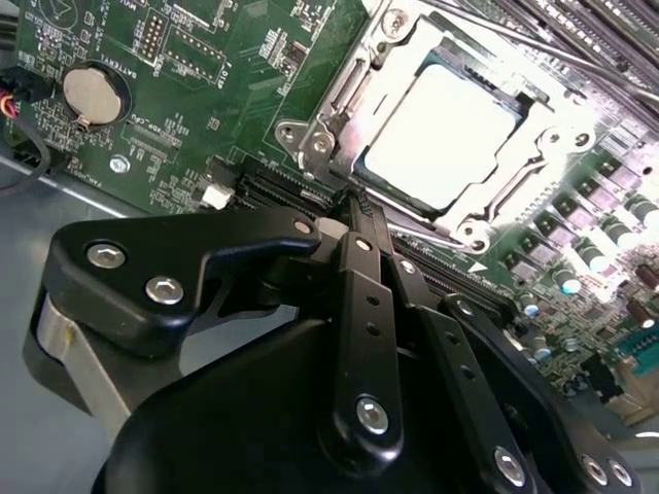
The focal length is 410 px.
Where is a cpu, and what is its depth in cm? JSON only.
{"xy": [438, 139], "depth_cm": 14.5}
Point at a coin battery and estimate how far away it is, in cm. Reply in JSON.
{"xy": [96, 92], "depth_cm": 14.3}
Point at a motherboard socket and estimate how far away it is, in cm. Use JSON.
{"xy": [310, 139], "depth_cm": 15.0}
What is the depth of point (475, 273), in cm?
18.7
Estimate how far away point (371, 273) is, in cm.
11.0
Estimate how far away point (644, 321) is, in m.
0.18
